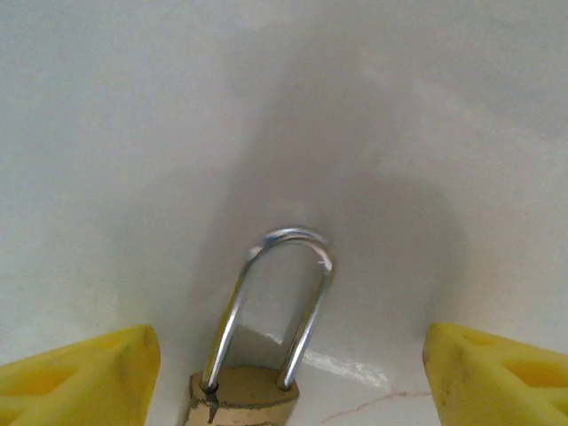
Gripper direction (vertical, image) to get closer to the silver shackle at (288, 266): up.
To get to the spot where the padlock at (257, 355) is, the silver shackle at (288, 266) should go, by the camera's axes, 0.9 cm to the left, 2.7 cm down and 1.0 cm forward.
